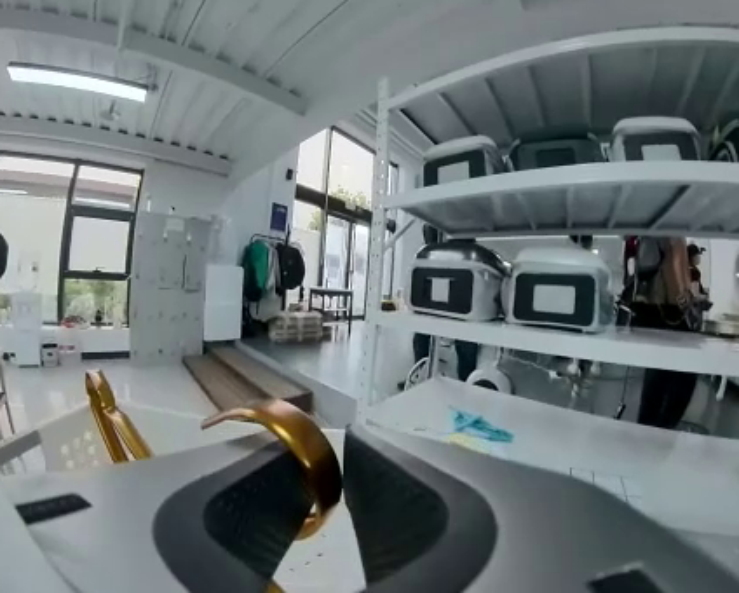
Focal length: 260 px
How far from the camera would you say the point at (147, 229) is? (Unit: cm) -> 230.1 centimetres
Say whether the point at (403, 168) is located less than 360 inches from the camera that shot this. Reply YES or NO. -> YES
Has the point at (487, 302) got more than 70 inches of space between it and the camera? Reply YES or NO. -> NO
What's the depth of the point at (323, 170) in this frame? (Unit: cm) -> 437.9 centimetres
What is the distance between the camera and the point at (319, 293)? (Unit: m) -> 3.902 metres
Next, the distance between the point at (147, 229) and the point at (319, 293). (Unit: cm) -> 246.9 centimetres
